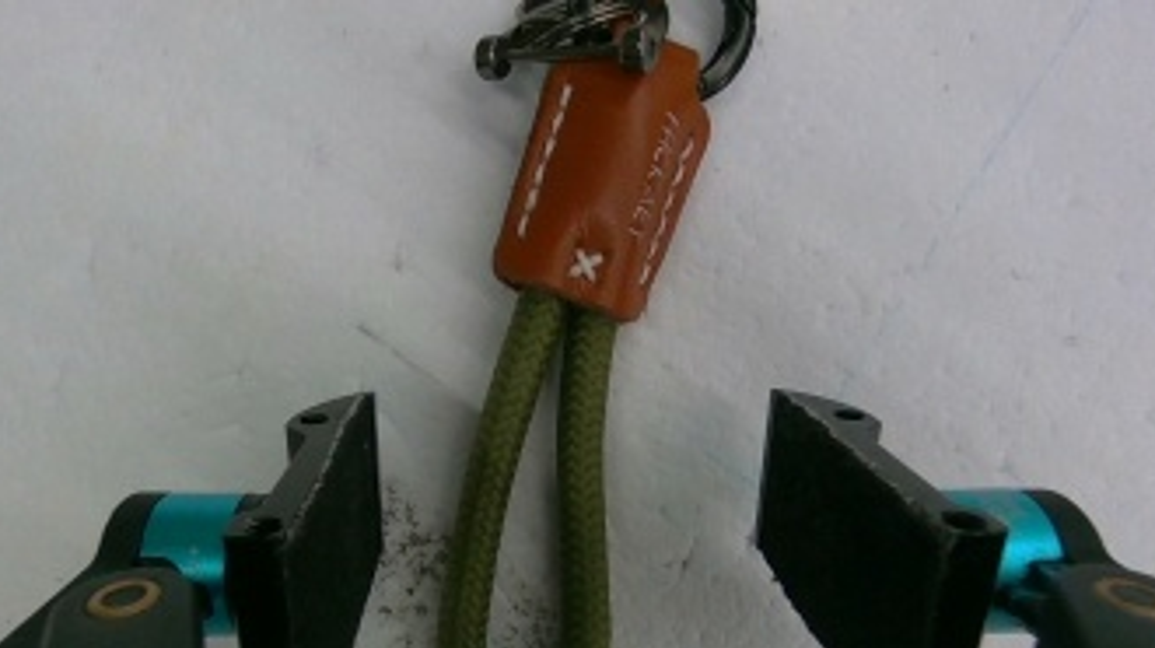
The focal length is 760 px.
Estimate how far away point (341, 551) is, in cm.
7.9
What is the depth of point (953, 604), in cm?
6.4
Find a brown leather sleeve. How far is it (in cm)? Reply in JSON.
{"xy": [621, 134], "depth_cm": 9.9}
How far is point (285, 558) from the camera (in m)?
0.063
